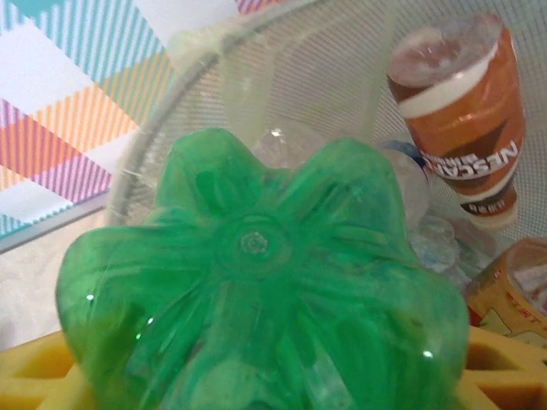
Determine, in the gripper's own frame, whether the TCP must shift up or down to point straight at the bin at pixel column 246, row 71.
Move up.
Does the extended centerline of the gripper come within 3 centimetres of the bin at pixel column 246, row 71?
No.
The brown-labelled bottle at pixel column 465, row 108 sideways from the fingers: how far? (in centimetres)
My estimate is 9.4 centimetres right.
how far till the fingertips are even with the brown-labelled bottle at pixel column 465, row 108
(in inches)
3.9 inches forward.
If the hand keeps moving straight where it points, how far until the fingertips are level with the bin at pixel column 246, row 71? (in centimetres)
The bin at pixel column 246, row 71: 15.2 centimetres.
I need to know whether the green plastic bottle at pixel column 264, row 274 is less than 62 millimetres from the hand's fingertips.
Yes.
